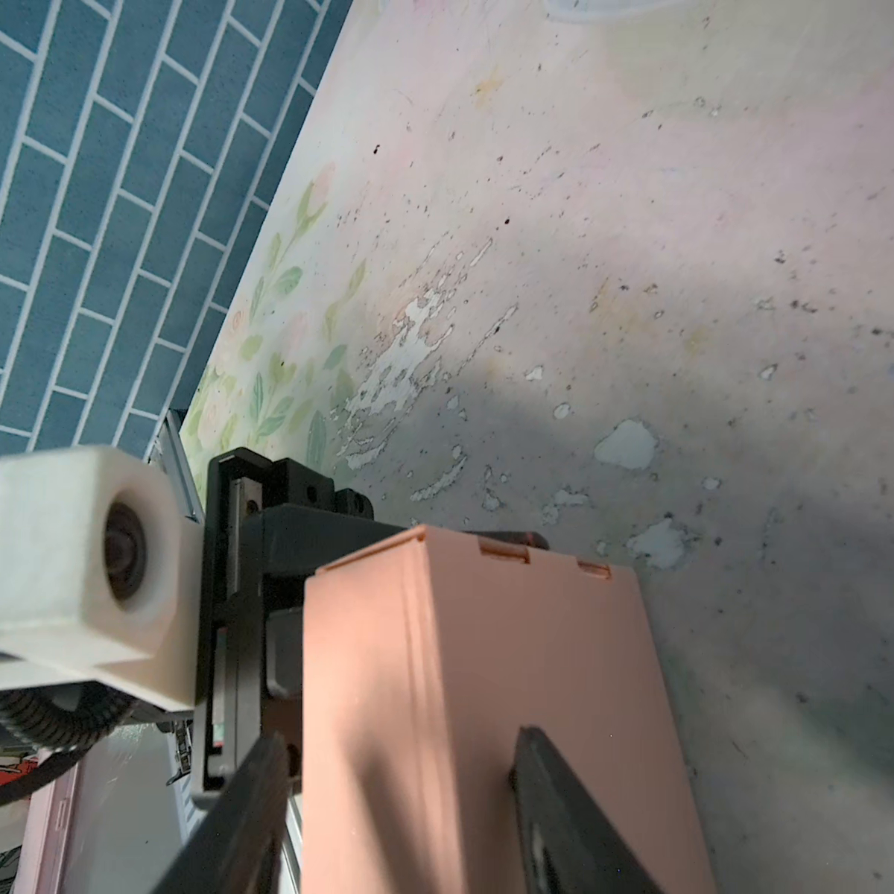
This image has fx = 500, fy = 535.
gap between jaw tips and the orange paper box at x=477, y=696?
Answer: 21 mm
